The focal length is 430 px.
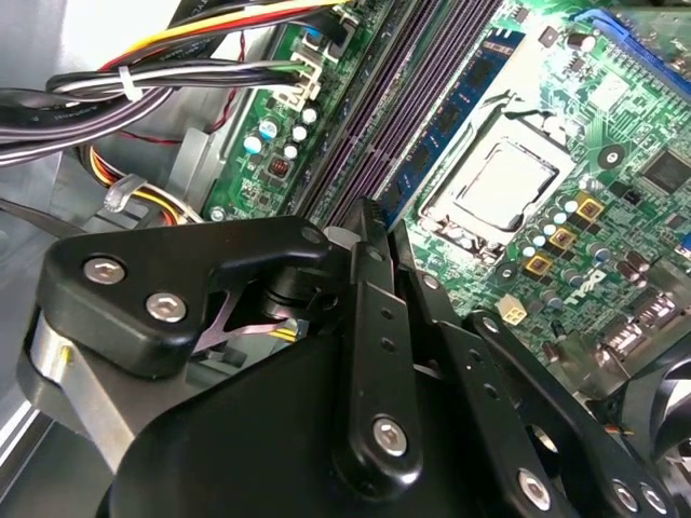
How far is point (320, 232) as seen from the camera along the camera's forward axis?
0.12 metres

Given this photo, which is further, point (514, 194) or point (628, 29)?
point (514, 194)

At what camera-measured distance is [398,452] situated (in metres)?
0.06

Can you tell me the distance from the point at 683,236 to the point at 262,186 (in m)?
0.22

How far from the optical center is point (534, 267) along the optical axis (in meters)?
0.22

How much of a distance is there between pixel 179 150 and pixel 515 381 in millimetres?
171

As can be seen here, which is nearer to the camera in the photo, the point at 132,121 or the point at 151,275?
the point at 151,275

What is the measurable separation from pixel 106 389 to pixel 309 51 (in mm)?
136

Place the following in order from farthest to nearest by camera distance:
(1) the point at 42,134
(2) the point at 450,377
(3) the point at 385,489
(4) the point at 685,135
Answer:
(4) the point at 685,135
(1) the point at 42,134
(2) the point at 450,377
(3) the point at 385,489

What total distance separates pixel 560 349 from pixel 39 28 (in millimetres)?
315

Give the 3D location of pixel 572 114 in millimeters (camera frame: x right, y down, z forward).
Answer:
(101, -62, 186)

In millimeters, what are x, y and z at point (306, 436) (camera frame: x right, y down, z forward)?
(-6, 29, 67)

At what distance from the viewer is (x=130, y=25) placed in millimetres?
182

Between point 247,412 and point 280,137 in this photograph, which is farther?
point 280,137

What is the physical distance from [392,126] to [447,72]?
0.03 meters

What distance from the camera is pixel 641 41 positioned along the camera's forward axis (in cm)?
15.9

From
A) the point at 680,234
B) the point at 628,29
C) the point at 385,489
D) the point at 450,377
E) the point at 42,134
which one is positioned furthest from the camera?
the point at 680,234

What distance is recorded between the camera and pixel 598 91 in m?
0.18

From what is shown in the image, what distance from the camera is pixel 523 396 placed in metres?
0.11

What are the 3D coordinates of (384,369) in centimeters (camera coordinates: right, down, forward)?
(0.7, 2.1, 7.9)

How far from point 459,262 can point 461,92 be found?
0.327ft

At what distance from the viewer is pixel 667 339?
0.782 ft

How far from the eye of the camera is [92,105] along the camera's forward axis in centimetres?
13.3
